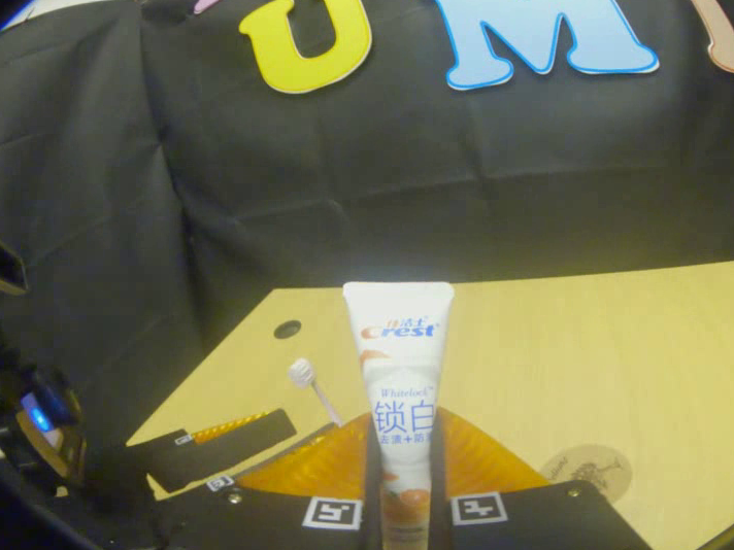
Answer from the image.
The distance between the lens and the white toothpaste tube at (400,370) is 12 cm.
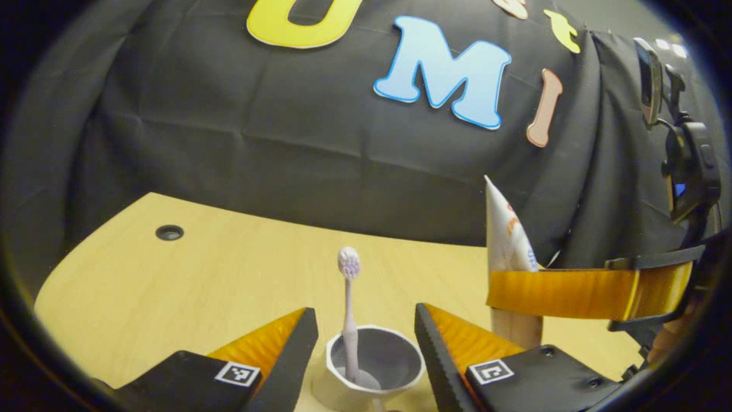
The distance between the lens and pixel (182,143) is 51 cm.
